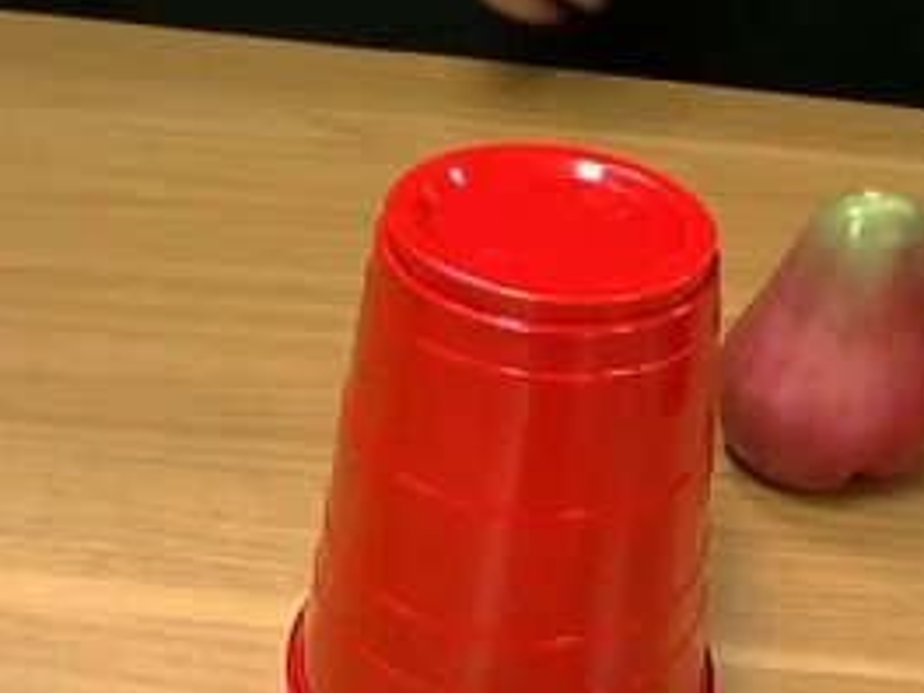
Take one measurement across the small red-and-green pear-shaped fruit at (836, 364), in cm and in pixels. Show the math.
Real size ≈ 7.6 cm
Endpoints: (836, 197), (836, 488)
Size in pixels = 488 − 197 = 291 px
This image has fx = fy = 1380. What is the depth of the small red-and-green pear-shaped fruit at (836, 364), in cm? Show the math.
Distance from the camera = focal length × real size ÷ size in pixels = 1380 × 7.6 ÷ 291 = 36.0 cm
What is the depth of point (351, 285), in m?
0.43
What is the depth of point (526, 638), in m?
0.25
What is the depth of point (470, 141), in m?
0.54
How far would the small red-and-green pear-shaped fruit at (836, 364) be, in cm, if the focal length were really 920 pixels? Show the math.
Distance from the camera = focal length × real size ÷ size in pixels = 920 × 7.6 ÷ 291 = 24.0 cm
